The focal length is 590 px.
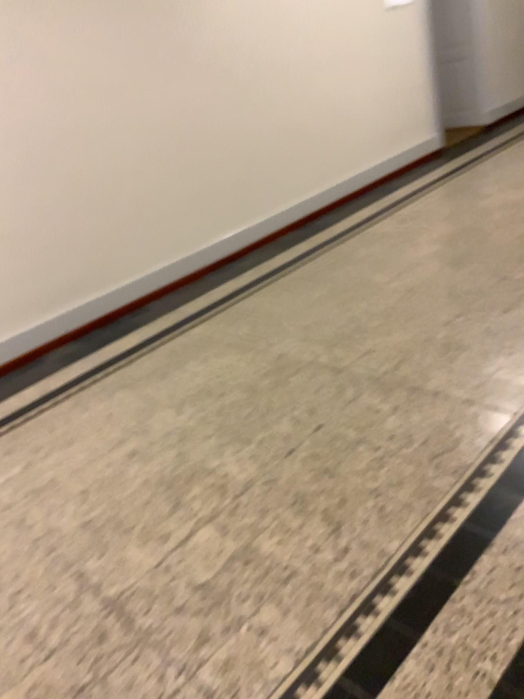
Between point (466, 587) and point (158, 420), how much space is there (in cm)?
156

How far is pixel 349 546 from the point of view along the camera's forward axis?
5.80 feet

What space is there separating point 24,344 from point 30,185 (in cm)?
98

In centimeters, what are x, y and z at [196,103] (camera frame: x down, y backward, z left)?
(-177, -435, 48)

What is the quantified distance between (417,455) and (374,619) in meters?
0.68

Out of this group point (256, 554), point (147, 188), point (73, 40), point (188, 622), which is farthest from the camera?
point (147, 188)

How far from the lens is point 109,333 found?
12.6ft

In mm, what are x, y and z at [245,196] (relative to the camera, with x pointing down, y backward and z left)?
(-1193, -4805, 123)

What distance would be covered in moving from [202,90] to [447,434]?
131 inches

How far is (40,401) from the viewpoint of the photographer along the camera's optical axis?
3.17 m

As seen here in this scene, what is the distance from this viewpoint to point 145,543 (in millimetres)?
1979

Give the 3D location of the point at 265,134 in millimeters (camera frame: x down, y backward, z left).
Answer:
(-1701, -4785, -33)

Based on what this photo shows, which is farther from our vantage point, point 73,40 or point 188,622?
point 73,40

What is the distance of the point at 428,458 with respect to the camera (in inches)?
80.4

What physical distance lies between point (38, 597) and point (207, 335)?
1834mm

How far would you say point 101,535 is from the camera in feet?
6.78

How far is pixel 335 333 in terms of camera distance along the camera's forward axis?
3.07m

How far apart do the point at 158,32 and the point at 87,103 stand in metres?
0.75

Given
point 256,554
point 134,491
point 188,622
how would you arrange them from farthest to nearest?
point 134,491 > point 256,554 > point 188,622

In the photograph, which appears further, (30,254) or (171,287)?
(171,287)

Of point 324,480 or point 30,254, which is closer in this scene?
point 324,480

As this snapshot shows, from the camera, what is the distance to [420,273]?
3.57 meters

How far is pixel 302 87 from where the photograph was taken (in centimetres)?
488
